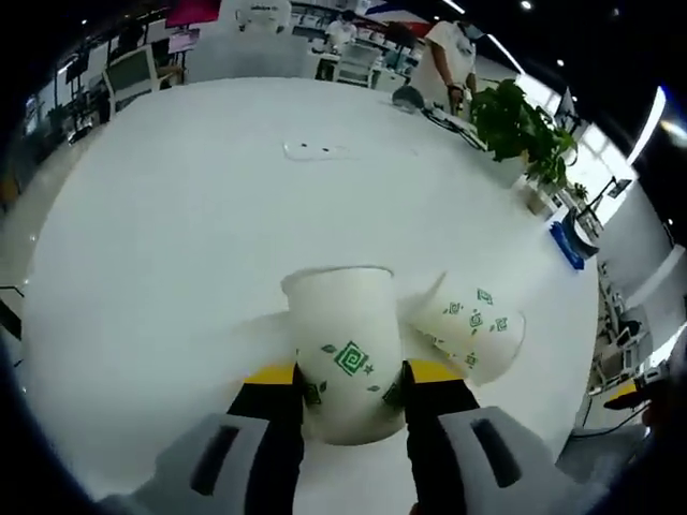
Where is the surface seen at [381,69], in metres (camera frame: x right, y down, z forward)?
(0.412, -2.340, 2.084)

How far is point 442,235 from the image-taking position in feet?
0.913

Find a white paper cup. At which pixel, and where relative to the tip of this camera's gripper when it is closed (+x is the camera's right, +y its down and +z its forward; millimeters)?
(344, 346), offset (1, -15, -38)

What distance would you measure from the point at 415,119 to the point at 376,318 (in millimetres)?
749

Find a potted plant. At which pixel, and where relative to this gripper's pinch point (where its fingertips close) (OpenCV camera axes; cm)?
(522, 134), offset (43.8, -35.7, 25.5)

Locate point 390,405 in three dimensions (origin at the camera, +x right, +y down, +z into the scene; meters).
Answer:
(0.018, 0.065, 0.083)

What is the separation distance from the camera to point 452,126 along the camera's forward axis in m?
0.752

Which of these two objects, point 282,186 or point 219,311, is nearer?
point 219,311

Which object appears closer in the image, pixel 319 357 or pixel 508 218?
pixel 319 357

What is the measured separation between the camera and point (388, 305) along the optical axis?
0.329 feet

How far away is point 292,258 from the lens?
0.197 m

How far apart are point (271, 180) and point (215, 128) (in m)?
0.200

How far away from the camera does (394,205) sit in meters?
0.285

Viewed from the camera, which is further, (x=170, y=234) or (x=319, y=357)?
(x=170, y=234)

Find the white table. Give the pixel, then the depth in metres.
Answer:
[183, 247], 0.168 metres

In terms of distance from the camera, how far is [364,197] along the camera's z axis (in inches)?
10.82

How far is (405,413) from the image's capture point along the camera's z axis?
0.084 m

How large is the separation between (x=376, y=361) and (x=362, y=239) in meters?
0.158

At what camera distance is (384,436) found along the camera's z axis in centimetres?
7.9

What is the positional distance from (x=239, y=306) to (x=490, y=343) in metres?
0.191
